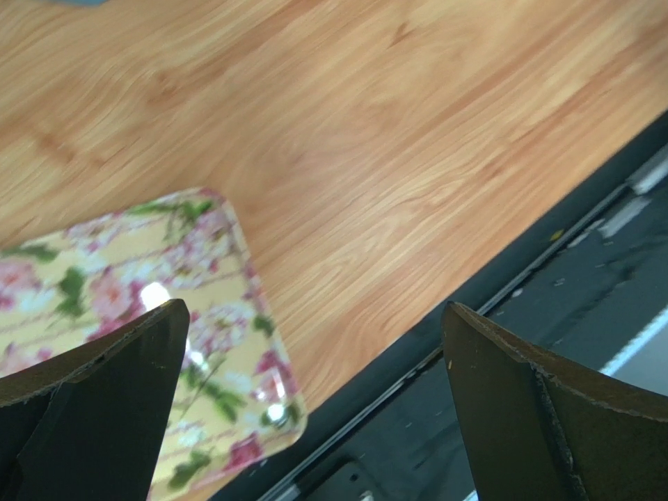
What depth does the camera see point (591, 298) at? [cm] 43 centimeters
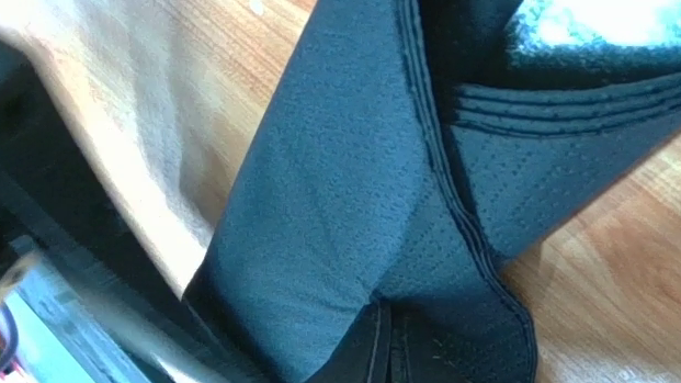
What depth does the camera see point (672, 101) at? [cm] 8 centimeters
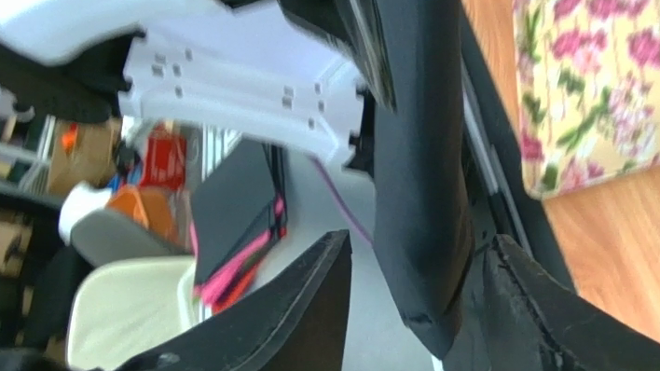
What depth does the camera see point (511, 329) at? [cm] 9 centimeters
